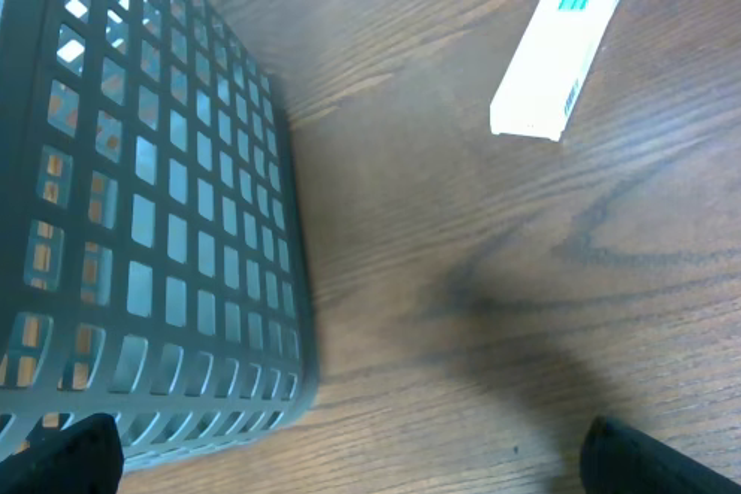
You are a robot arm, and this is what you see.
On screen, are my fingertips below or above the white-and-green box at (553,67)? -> The fingertips appear below the white-and-green box at (553,67) in the image.
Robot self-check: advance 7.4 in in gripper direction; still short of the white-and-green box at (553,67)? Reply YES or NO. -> YES.
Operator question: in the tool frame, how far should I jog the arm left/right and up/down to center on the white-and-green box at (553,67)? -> Aligning the claw with the white-and-green box at (553,67) in the tool frame takes 14.4 cm right and 5.0 cm up.
